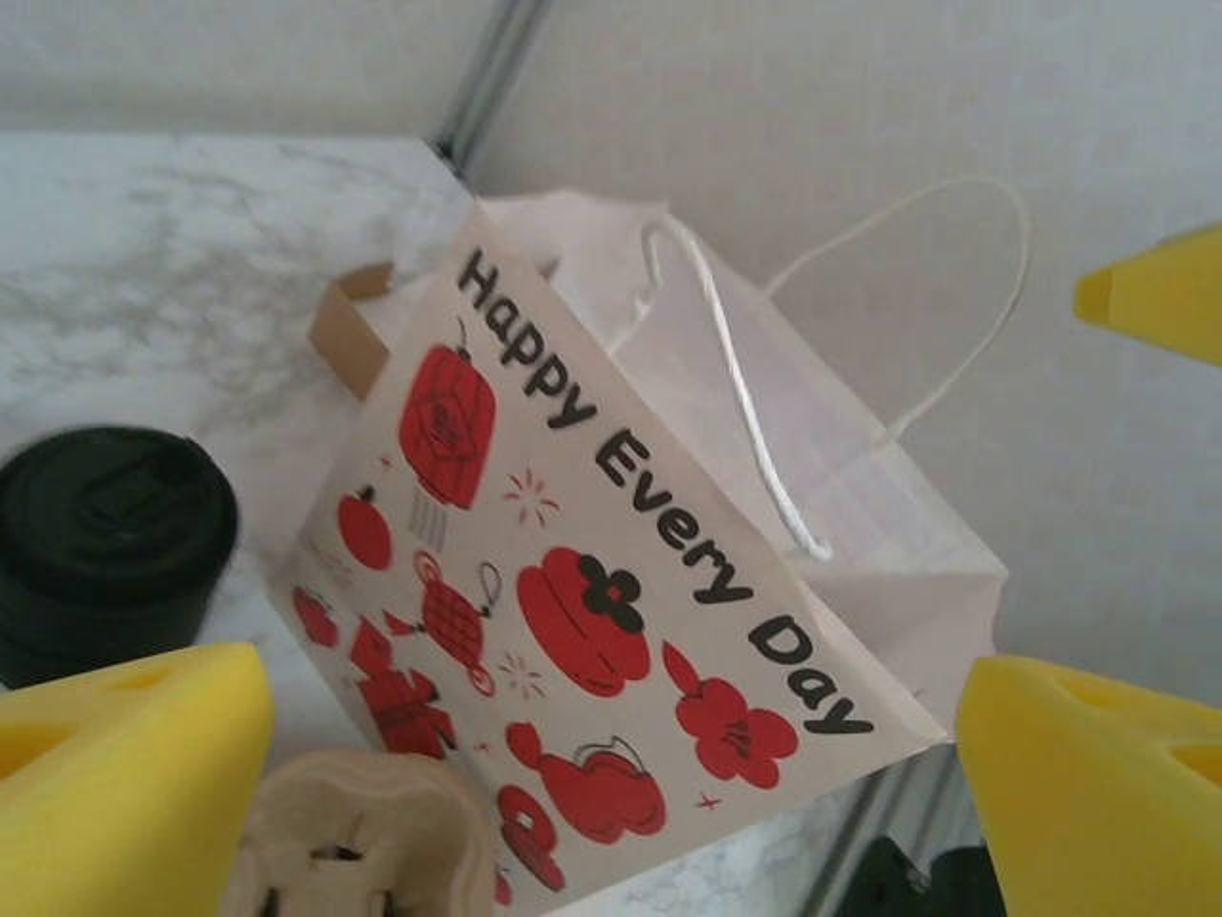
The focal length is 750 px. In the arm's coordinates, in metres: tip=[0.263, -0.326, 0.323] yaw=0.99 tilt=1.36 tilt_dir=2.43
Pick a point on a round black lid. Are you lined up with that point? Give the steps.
Round black lid: pixel (117, 514)
Where the gripper would land if lowered straight down: below the image
Error right in the image ~ -0.101 m
Error up in the image ~ 0.135 m
Image right, in the arm's axes = (cos(yaw), sin(yaw)) = (cos(0.99), sin(0.99)) = (0.549, 0.836)
Image up, in the arm's axes = (-sin(yaw), cos(yaw)) = (-0.836, 0.549)
Move = error right * image right + error up * image up = -0.101 * (0.549, 0.836) + 0.135 * (-0.836, 0.549) = (-0.168, -0.010) m
New position = tip + move = (0.263, -0.326) + (-0.168, -0.010) = (0.095, -0.336) m
Length of the move = sqrt((-0.168)**2 + (-0.010)**2) = 0.168 m
Lined up (within 0.02 m)? 0.168 >= 0.02, so no
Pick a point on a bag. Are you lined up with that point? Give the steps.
Bag: pixel (537, 583)
Where the gripper would land if lowered straight down: below the image
Error right in the image ~ 0.042 m
Error up in the image ~ 0.111 m
Image right, in the arm's axes = (cos(yaw), sin(yaw)) = (cos(0.99), sin(0.99)) = (0.549, 0.836)
Image up, in the arm's axes = (-sin(yaw), cos(yaw)) = (-0.836, 0.549)
Move = error right * image right + error up * image up = 0.042 * (0.549, 0.836) + 0.111 * (-0.836, 0.549) = (-0.070, 0.096) m
New position = tip + move = (0.263, -0.326) + (-0.070, 0.096) = (0.193, -0.230) m
Length of the move = sqrt((-0.070)**2 + 0.096**2) = 0.119 m
Lined up (within 0.02 m)? 0.119 >= 0.02, so no
